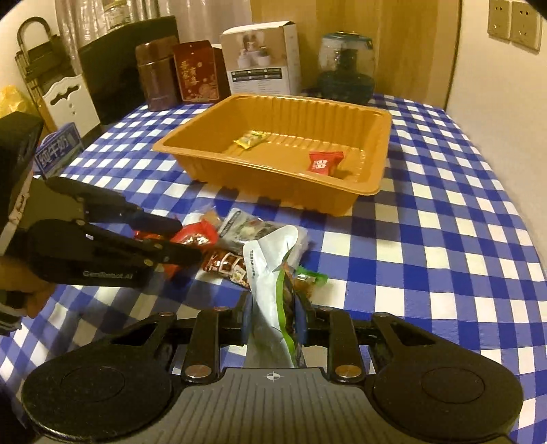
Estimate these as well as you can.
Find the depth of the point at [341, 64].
From the look of it, the point at [341, 64] is 40.9 centimetres from the camera.
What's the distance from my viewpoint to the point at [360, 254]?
The camera depth at the point at [360, 254] is 23.9 centimetres.
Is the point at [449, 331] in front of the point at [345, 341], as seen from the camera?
nope
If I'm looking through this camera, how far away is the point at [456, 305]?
The photo places the point at [456, 305] at a depth of 18.9 centimetres.
